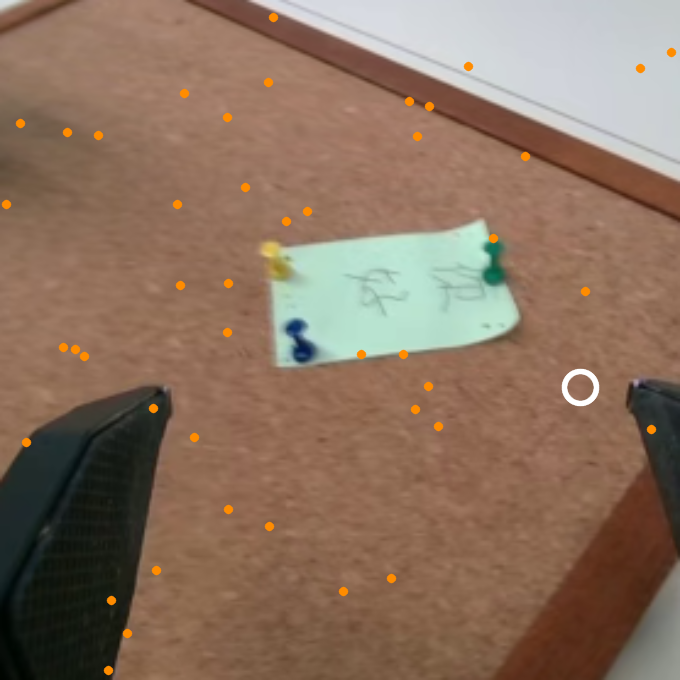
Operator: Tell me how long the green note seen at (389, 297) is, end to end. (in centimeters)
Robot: 7.7
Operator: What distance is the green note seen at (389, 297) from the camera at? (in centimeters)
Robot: 21.6
